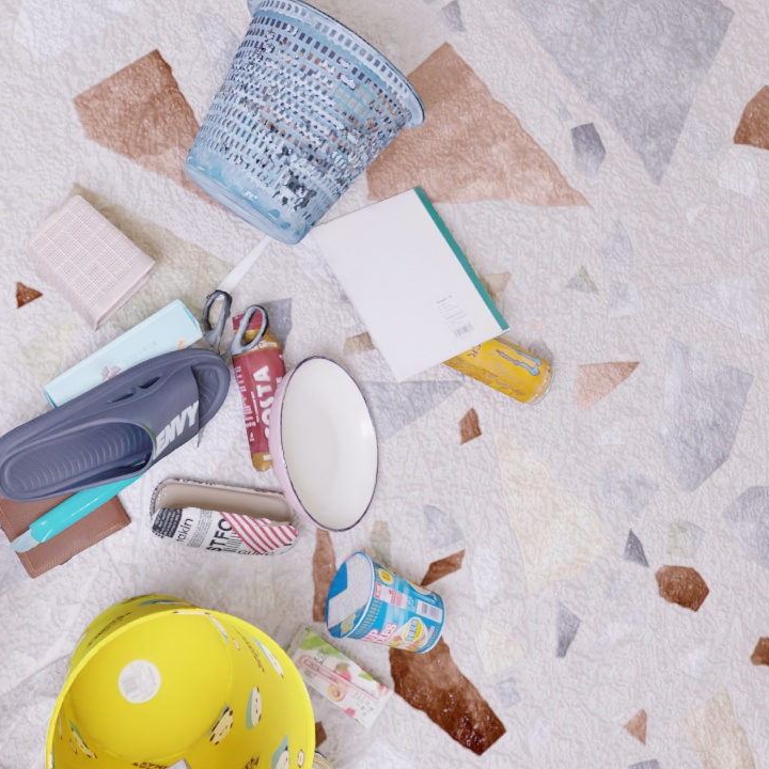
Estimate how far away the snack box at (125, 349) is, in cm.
104.6
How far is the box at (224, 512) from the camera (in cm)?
107.7
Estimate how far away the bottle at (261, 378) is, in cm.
108.9
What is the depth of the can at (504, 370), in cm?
115.4
